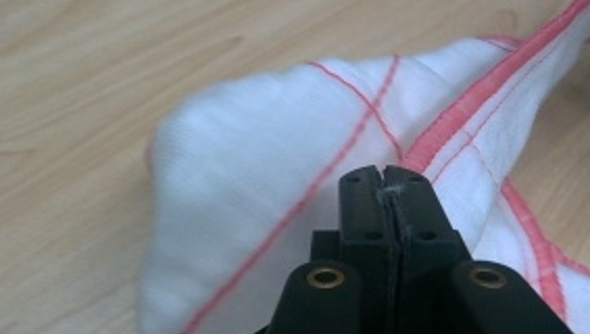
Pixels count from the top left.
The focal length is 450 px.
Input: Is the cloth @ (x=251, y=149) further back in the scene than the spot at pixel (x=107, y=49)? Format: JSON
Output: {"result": false}
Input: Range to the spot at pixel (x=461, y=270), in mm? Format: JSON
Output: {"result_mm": 70}
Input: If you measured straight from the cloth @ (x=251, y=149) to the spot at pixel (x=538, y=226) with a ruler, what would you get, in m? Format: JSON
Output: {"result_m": 0.12}
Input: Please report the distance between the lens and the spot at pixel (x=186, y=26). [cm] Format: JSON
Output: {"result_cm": 21}
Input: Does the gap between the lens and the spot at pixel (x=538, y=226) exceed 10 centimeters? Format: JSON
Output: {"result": true}
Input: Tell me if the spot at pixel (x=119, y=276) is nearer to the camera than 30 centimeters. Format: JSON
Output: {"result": true}
